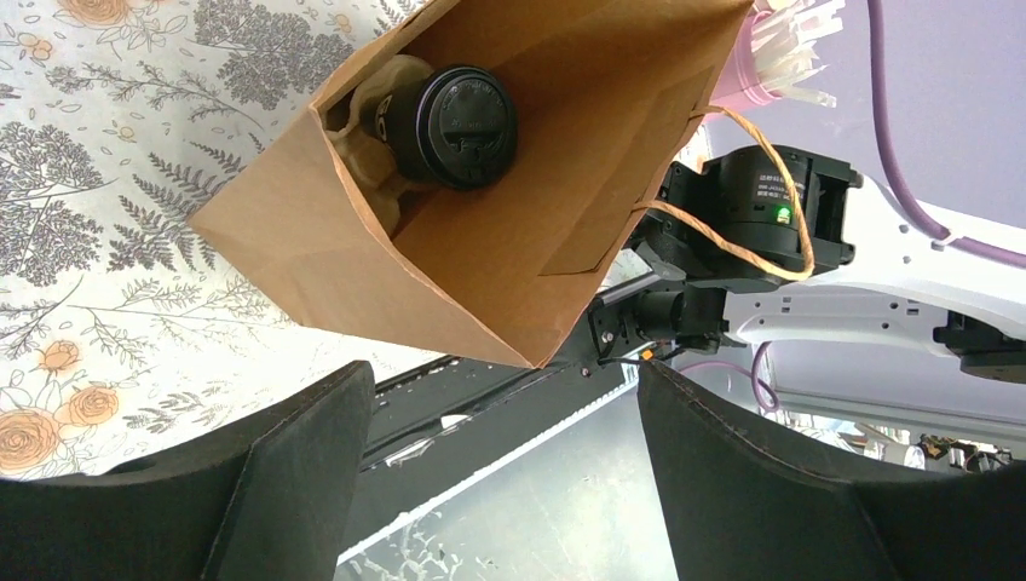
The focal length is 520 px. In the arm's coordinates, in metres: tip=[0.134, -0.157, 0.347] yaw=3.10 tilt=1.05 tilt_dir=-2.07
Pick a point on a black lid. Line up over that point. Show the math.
Black lid: pixel (465, 114)
Where the gripper would land: (253, 325)
Error right in the picture ≈ 0.111 m
Error up in the picture ≈ 0.157 m
Picture right, in the arm's axes = (cos(yaw), sin(yaw)) = (cos(3.10), sin(3.10)) = (-0.999, 0.042)
Picture up, in the arm's axes = (-sin(yaw), cos(yaw)) = (-0.042, -0.999)
Move = error right × picture right + error up × picture up = 0.111 × (-0.999, 0.042) + 0.157 × (-0.042, -0.999) = (-0.117, -0.152) m
Target = tip + move = (0.134, -0.157) + (-0.117, -0.152) = (0.017, -0.309) m
Distance to move = √((-0.117)² + (-0.152)²) = 0.192 m
Already lined up (within 0.02 m)? 0.192 ≥ 0.02, so no
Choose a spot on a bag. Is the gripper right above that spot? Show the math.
Bag: pixel (472, 289)
Where the gripper would land: (253, 325)
Error right in the picture ≈ 0.074 m
Error up in the picture ≈ 0.026 m
Picture right, in the arm's axes = (cos(yaw), sin(yaw)) = (cos(3.10), sin(3.10)) = (-0.999, 0.042)
Picture up, in the arm's axes = (-sin(yaw), cos(yaw)) = (-0.042, -0.999)
Move = error right × picture right + error up × picture up = 0.074 × (-0.999, 0.042) + 0.026 × (-0.042, -0.999) = (-0.075, -0.023) m
Target = tip + move = (0.134, -0.157) + (-0.075, -0.023) = (0.059, -0.180) m
Distance to move = √((-0.075)² + (-0.023)²) = 0.078 m
Lined up (within 0.02 m)? 0.078 ≥ 0.02, so no
